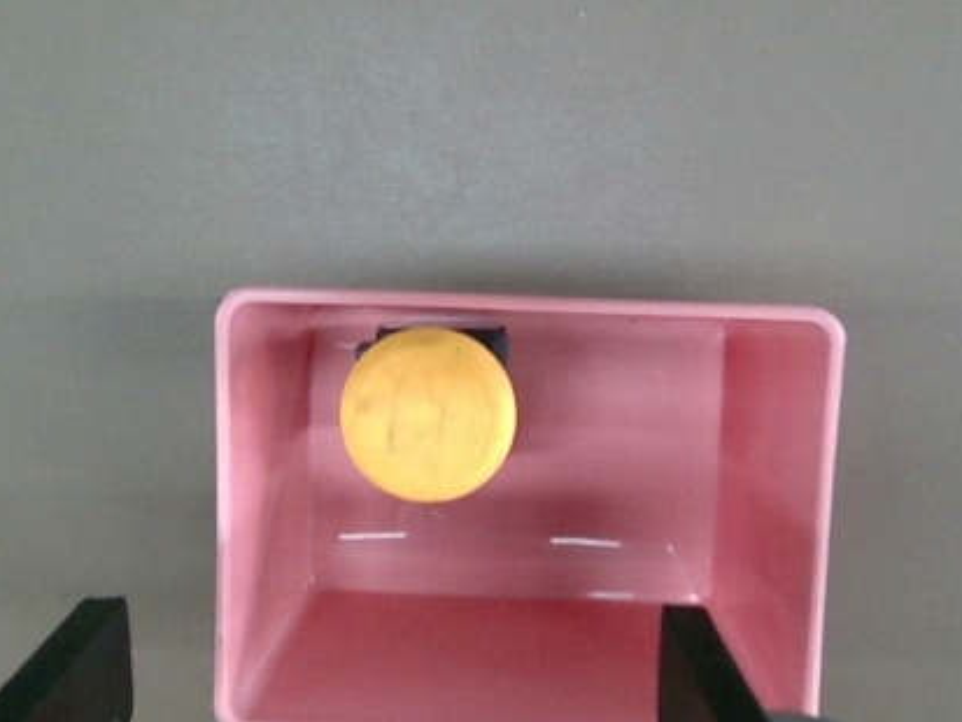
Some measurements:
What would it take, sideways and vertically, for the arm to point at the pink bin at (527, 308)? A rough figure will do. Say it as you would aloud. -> three centimetres to the right; five centimetres up
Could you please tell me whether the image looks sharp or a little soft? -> A little soft
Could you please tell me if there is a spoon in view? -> No, there isn't.
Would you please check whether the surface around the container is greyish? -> Yes, it is greyish.
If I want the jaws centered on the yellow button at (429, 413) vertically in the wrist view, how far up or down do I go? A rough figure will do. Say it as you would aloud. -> three centimetres up
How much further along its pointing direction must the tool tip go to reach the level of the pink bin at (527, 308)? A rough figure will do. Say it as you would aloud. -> five centimetres
